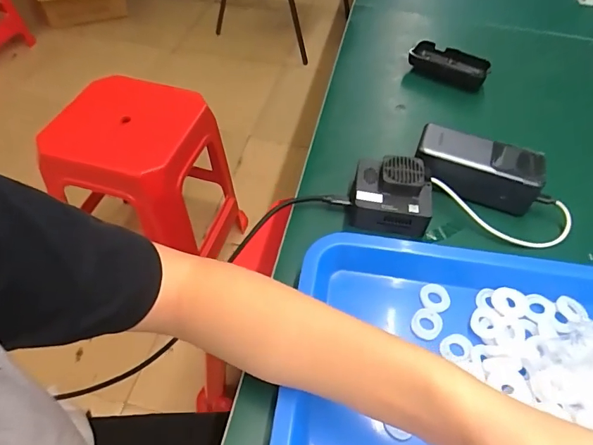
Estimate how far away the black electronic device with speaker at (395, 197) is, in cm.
44.8
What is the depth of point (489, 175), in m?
0.453
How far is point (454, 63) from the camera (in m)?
0.615
